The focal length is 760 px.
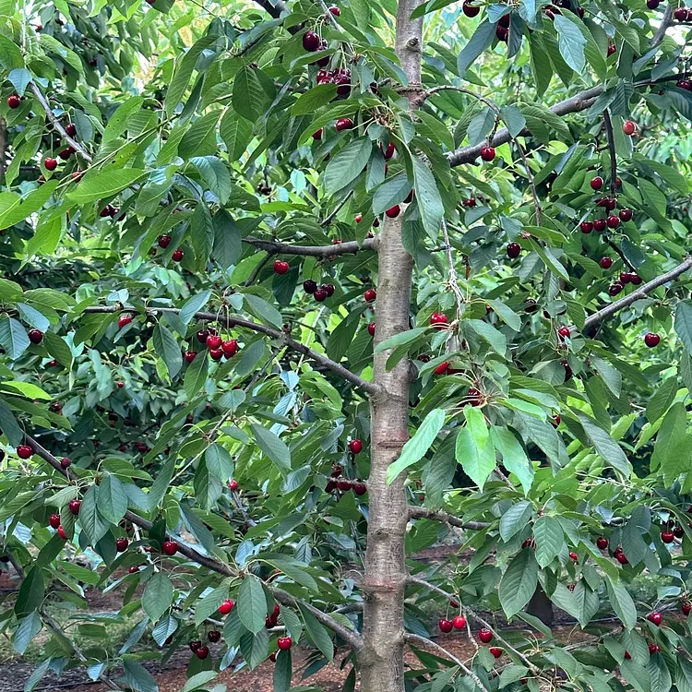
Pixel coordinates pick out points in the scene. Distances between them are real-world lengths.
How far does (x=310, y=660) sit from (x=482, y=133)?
1501 millimetres

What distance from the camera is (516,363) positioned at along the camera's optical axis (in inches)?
78.3

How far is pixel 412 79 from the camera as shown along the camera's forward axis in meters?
1.89

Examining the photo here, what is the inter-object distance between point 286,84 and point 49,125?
96cm

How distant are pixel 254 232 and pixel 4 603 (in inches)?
256

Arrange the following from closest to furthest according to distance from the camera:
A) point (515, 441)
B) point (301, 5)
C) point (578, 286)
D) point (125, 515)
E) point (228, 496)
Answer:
1. point (515, 441)
2. point (301, 5)
3. point (125, 515)
4. point (578, 286)
5. point (228, 496)

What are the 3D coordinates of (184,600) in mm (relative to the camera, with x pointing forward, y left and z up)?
(2029, 428, -675)

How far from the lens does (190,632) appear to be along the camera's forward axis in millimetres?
2082

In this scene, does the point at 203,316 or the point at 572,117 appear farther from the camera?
the point at 572,117

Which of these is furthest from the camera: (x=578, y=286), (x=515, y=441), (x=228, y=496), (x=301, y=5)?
(x=228, y=496)

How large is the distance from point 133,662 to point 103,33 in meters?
3.73

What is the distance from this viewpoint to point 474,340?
1402 millimetres

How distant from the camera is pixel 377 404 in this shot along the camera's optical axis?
76.0 inches

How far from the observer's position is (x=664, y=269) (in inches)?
119

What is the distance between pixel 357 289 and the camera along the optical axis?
8.05ft

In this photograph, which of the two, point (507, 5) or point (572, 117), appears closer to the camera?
point (507, 5)

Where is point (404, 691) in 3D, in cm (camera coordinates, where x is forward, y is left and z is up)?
(193, -15, -87)

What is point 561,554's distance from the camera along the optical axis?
140 cm

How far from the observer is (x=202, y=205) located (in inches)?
63.7

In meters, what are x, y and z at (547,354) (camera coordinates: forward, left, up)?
(1.81, -0.48, -0.02)

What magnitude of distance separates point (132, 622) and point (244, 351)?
604 centimetres

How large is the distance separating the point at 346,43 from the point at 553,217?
119cm

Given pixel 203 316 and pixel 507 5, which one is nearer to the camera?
pixel 507 5
